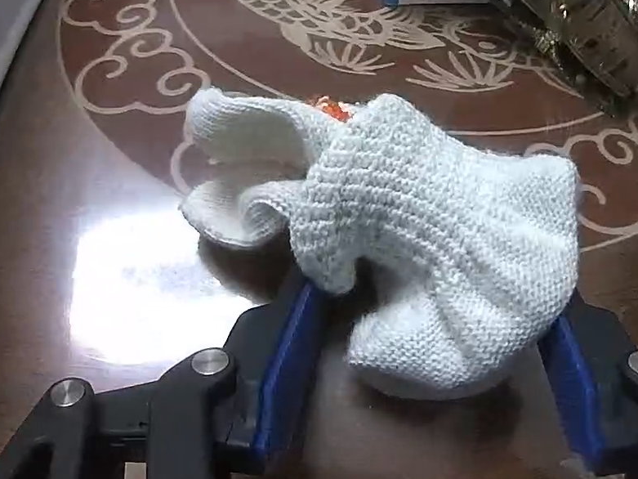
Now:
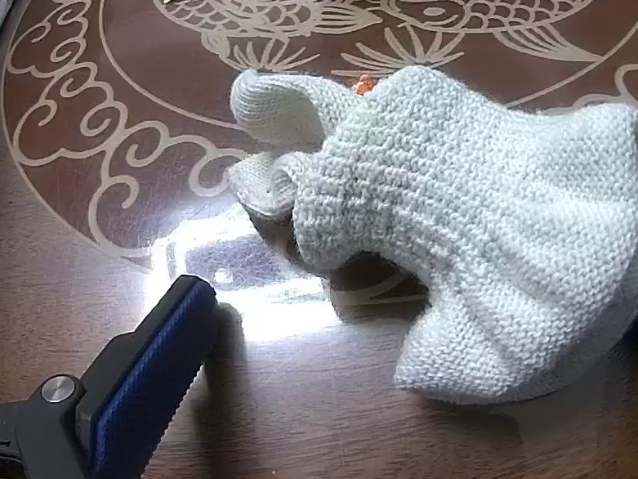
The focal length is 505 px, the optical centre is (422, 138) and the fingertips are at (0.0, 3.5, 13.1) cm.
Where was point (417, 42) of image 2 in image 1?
[475, 68]
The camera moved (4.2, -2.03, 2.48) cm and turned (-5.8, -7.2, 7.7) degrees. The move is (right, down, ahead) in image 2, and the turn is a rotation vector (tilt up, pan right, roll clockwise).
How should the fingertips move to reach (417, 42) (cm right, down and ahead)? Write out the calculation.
Same point in image 1: (475, 68)
Lens distortion: small
Without the rotation = (475, 68) rotated by (5.8, 7.2, -7.7) degrees = (528, 2)
Disparity in x = 528 - 417 = 111 px
Pixels from centre = 528 - 422 = 106 px
Depth = (focal length * move right - pixels from centre * move ahead) / disparity = (505 * 4.2 - 106 * 2.48) / 111 = (2121 - 262.88) / 111 = 1858.12 / 111 = 16.7 cm
Right of the camera = (x - centre x) * depth / focal length = (417 - 422) * 16.7 / 505 = -0.2 cm
Down from the camera = (y - centre y) * depth / focal length = (42 - 138) * 16.7 / 505 = -3.2 cm
Offset = (right, down, depth) - fingertips = (-0.2, -3.2, 16.7) - (0.0, 3.5, 13.1) = (-0.2, -6.7, 3.6) cm
If I closed now, would that point be between the fingertips? no
